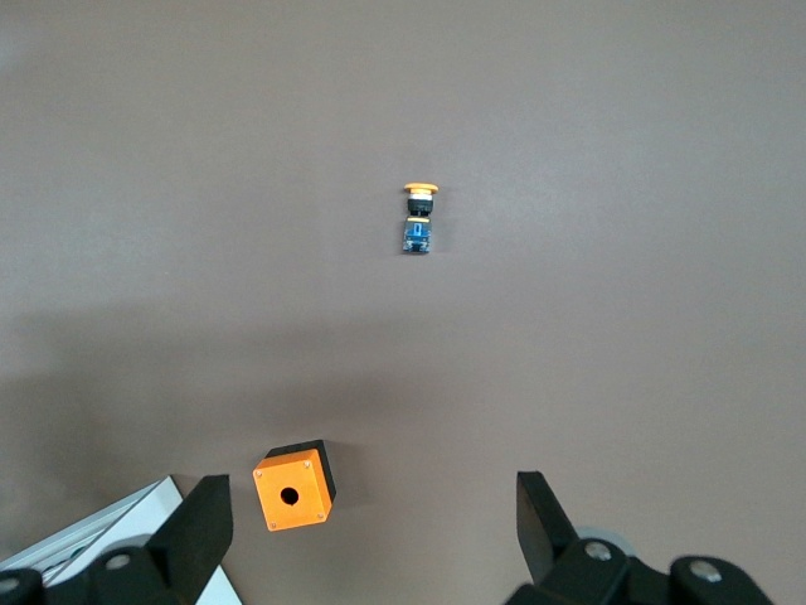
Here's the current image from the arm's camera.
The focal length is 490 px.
the orange box at x=295, y=484 width (real) (millimeters):
86
